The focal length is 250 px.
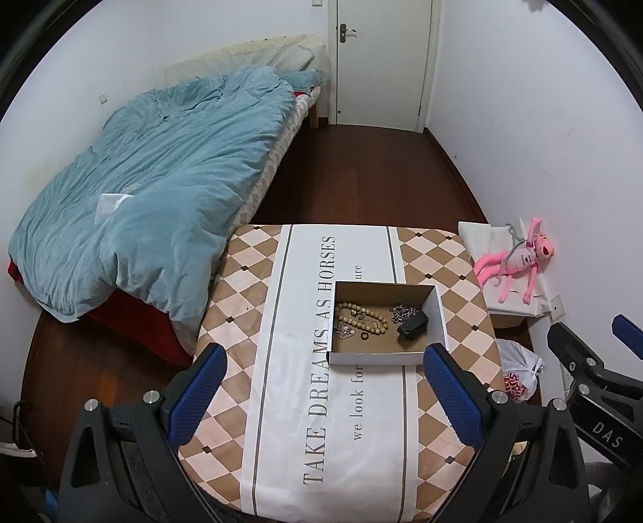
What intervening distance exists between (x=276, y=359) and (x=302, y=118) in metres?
1.285

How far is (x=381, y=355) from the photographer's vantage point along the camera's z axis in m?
0.327

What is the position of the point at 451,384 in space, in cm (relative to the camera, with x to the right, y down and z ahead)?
(5.1, 4.4, 8.1)

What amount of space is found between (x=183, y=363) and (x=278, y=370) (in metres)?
0.388

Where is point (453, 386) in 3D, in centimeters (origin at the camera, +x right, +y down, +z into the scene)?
(5.1, 4.4, 8.0)

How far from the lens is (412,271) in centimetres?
49.4

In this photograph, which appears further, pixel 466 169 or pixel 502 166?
pixel 466 169

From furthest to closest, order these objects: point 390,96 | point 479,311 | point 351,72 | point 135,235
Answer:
point 390,96, point 351,72, point 479,311, point 135,235

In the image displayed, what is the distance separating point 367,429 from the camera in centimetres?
31.9

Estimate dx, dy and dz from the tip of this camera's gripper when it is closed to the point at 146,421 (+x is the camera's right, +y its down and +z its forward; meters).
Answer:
(-0.055, 0.012, -0.078)

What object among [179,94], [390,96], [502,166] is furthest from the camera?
[390,96]

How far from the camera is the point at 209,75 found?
124.1 cm

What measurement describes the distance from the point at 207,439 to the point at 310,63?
7.448ft

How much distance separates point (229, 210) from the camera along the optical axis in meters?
0.529

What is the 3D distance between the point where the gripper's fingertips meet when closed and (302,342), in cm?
29.1

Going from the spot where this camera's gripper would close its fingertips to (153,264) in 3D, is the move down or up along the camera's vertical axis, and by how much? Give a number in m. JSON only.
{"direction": "up", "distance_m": 0.051}

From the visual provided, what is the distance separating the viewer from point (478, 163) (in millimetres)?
1178

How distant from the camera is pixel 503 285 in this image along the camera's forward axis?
0.763 meters

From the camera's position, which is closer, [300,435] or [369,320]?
[300,435]

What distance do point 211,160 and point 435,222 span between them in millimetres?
1161

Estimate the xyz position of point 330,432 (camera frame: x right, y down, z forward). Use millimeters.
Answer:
(10, 239, 317)

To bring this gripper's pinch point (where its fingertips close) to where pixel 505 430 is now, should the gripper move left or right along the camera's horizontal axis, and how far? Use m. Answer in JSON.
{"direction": "right", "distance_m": 0.056}

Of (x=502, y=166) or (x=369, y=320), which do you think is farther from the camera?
(x=502, y=166)

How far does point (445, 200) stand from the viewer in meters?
1.381

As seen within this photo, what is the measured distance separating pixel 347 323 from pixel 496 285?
0.708m

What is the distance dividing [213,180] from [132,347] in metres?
0.836

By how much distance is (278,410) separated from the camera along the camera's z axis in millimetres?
336
